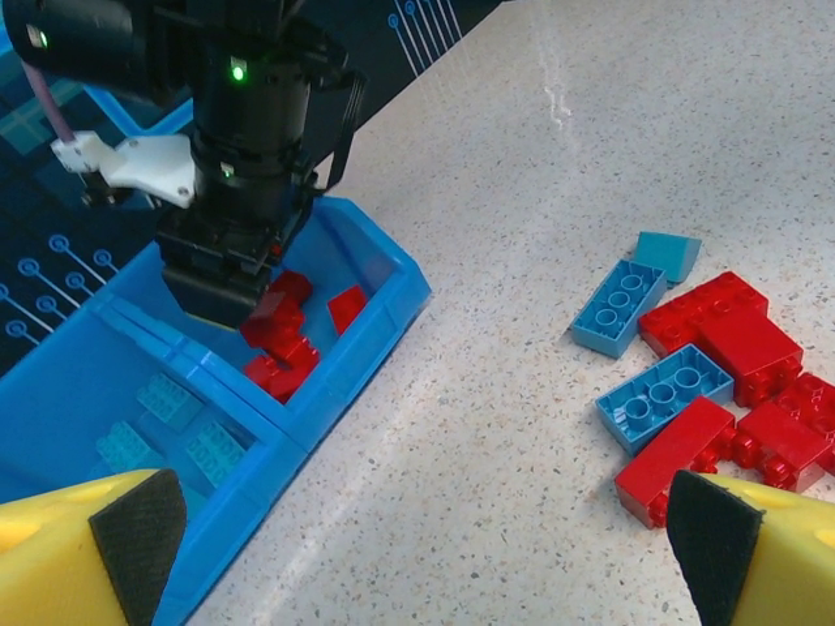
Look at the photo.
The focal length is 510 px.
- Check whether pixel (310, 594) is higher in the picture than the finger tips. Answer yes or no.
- no
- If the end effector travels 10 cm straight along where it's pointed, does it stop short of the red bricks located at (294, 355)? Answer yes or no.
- yes
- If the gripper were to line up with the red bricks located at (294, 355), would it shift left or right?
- left
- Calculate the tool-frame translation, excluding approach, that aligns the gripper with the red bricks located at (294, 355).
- left by 10.2 cm, down by 13.6 cm
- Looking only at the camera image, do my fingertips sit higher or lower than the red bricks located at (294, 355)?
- lower
